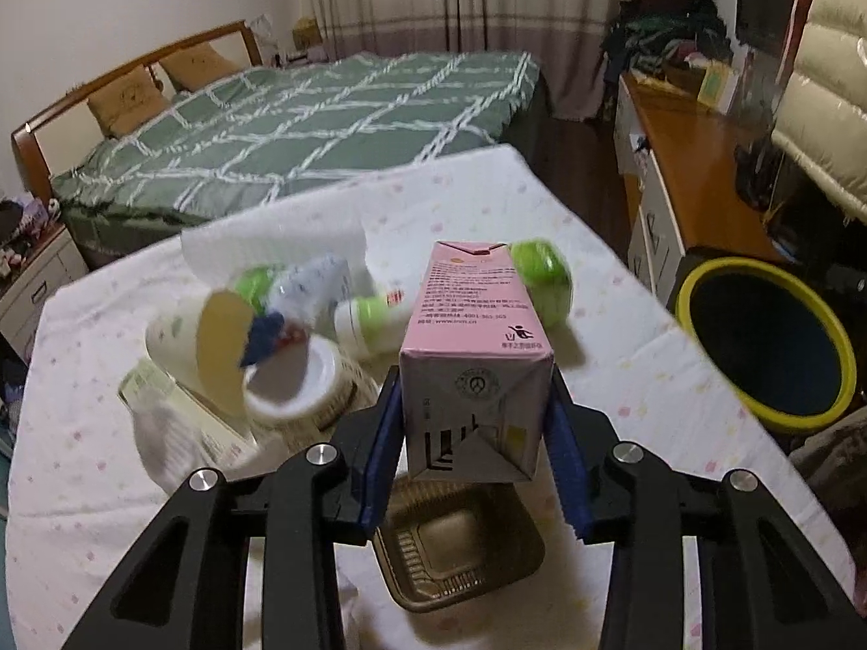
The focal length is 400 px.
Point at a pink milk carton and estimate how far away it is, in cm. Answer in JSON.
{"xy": [477, 359], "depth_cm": 9.7}
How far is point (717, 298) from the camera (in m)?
0.42
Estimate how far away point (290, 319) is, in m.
0.20
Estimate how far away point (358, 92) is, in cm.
151.8
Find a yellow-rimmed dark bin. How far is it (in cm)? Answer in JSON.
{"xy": [769, 333], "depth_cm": 41.2}
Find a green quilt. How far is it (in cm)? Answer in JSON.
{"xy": [263, 133], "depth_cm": 122.9}
